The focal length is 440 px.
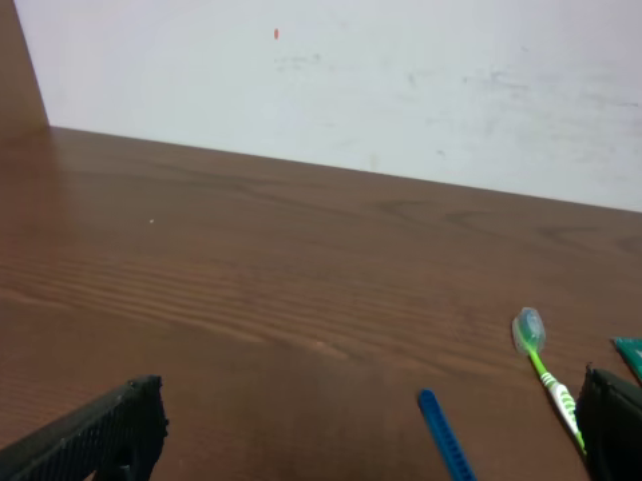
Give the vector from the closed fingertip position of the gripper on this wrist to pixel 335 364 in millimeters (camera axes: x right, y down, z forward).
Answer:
(3, 57, 224)

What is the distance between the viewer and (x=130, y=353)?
0.323m

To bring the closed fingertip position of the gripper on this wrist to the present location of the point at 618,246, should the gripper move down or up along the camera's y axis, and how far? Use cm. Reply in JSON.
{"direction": "up", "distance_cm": 2.7}

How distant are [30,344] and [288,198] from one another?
29.6 cm

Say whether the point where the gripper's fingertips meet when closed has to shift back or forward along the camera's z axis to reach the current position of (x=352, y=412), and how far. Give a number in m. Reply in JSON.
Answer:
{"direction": "forward", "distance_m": 0.190}

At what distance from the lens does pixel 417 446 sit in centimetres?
26.3

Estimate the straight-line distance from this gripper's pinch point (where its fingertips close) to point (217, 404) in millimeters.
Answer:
219

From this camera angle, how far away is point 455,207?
1.770 ft

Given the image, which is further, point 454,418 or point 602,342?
point 602,342

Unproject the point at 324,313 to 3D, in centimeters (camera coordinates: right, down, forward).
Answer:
(0.4, 6.1, 36.5)

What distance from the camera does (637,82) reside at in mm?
484

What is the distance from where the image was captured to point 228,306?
1.206 ft

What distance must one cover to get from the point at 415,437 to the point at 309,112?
449 mm

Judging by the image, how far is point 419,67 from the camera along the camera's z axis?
1.752ft

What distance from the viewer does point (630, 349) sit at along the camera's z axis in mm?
322

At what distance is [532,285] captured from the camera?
1.341 feet

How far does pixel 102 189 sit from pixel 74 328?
0.242 metres

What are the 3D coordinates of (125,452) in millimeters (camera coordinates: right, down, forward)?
(-38, 41, 88)

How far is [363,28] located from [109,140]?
39.9 centimetres

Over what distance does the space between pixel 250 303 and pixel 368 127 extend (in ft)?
1.061

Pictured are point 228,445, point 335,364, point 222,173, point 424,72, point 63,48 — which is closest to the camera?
point 228,445

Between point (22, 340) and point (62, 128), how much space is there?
0.468 meters

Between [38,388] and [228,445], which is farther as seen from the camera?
[38,388]

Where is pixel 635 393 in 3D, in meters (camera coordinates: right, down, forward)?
(0.057, 0.028, 0.072)

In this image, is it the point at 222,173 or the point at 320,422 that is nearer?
the point at 320,422

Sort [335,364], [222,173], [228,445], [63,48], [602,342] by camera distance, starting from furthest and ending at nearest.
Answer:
1. [63,48]
2. [222,173]
3. [602,342]
4. [335,364]
5. [228,445]

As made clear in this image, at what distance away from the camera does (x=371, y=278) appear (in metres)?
0.409
